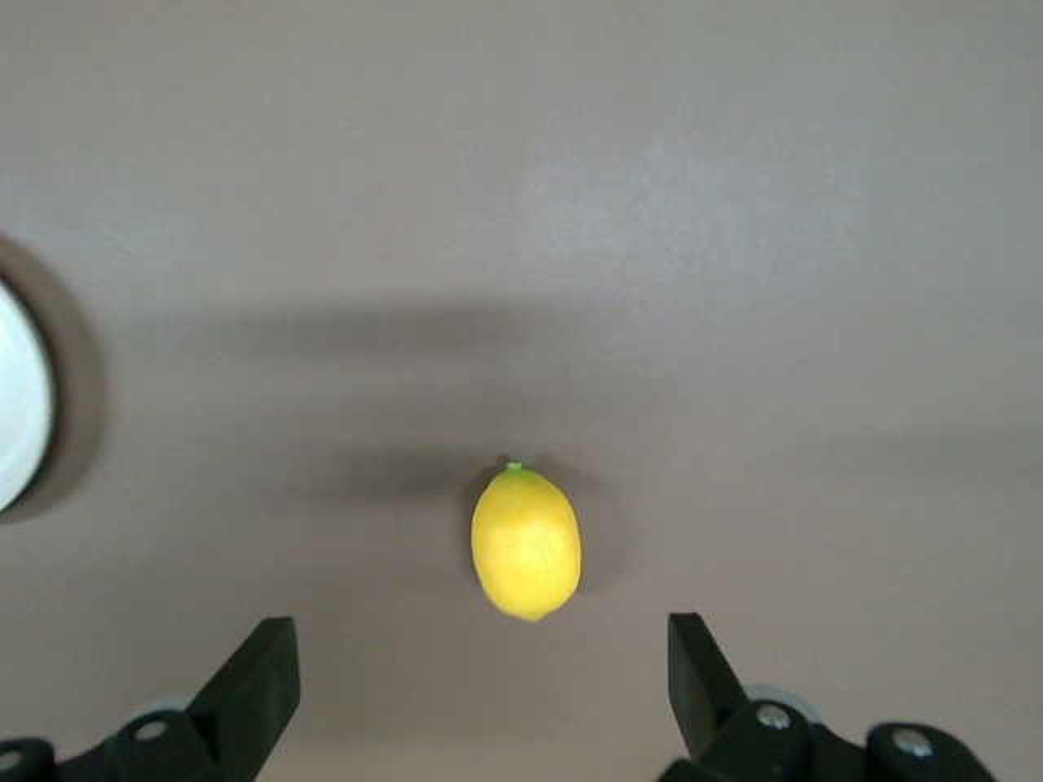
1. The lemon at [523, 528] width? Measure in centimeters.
6.1 centimeters wide.
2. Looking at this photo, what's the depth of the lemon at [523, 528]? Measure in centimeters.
Looks like 35.8 centimeters.
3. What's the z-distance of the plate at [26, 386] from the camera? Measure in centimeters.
About 40.4 centimeters.
